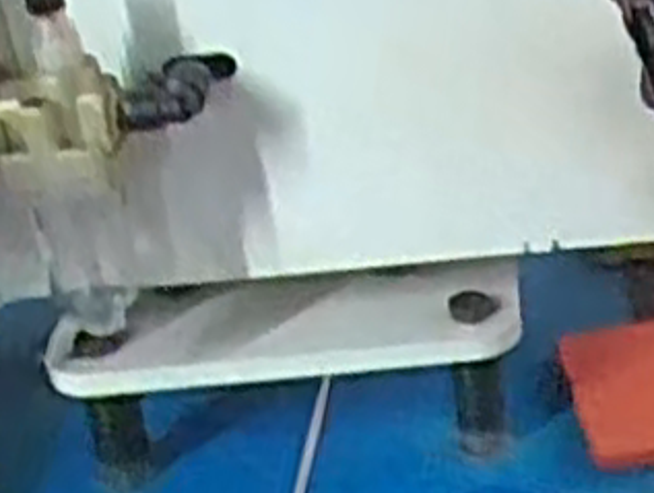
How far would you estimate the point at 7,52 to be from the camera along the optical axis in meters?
0.515

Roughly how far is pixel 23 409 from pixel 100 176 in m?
0.175

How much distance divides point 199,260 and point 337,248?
53 millimetres

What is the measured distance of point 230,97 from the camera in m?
0.522

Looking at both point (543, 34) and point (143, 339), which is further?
point (143, 339)

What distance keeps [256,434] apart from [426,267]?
0.323 ft

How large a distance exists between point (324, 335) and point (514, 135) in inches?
4.27

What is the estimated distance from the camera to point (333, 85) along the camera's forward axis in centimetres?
51.7

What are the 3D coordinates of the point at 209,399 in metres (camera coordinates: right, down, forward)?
(-0.047, 0.062, 0.584)

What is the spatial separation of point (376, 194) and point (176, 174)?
7.5 cm

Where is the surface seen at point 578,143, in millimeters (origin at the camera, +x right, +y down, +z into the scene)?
(93, -38, 522)

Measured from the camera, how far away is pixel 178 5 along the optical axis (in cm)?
50.3

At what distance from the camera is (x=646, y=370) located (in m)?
0.610

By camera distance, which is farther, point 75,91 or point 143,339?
point 143,339

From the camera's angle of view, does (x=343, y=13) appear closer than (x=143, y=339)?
Yes

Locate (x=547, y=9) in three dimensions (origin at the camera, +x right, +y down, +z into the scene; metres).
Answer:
(0.077, -0.083, 0.494)

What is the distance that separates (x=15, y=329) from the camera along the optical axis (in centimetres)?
62.4

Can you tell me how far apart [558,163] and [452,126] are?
0.137ft

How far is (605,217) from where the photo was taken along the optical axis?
1.754ft

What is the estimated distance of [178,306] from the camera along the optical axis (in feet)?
1.843

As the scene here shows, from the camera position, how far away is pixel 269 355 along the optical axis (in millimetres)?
556
